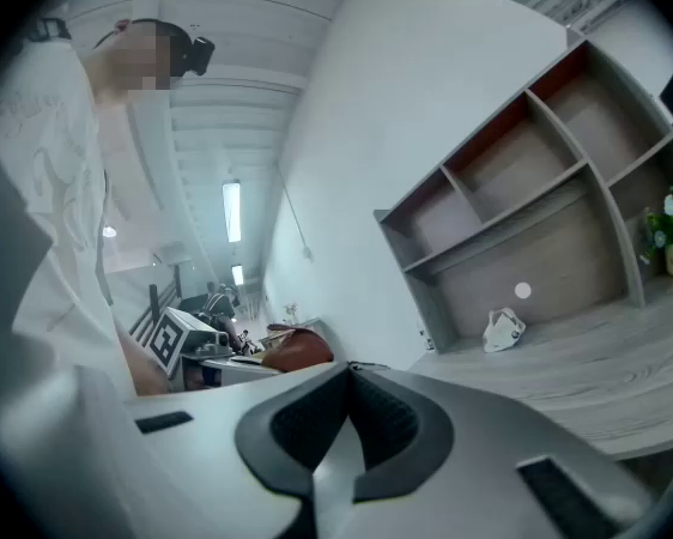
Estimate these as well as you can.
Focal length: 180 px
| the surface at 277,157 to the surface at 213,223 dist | 59.9 inches |
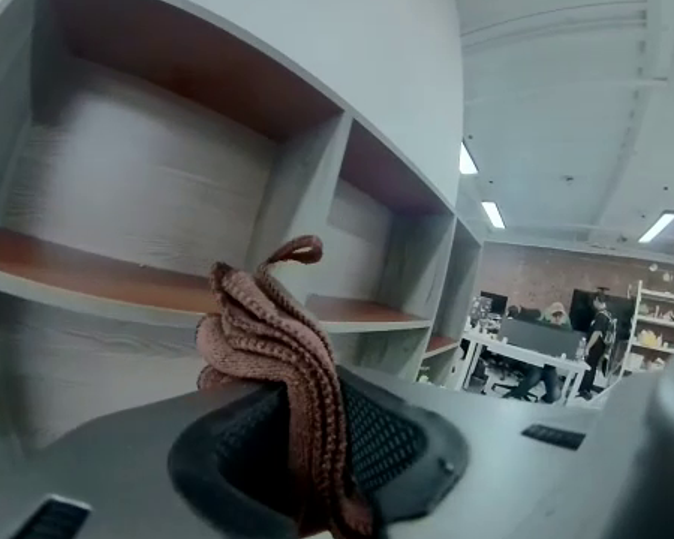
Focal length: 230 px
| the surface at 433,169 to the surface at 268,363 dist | 27.5 inches |
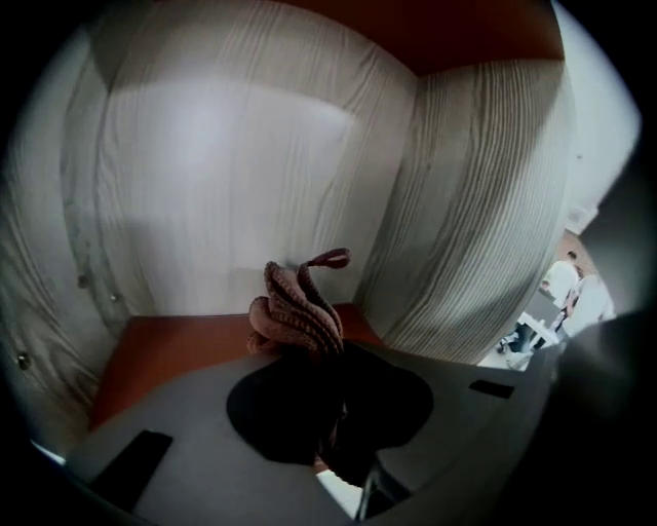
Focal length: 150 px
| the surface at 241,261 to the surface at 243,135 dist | 3.9 inches |
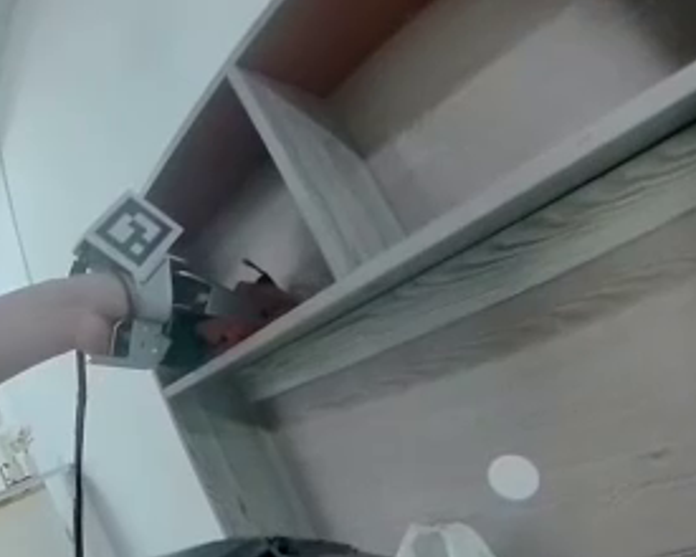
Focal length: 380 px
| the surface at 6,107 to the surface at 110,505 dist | 69.6 inches |
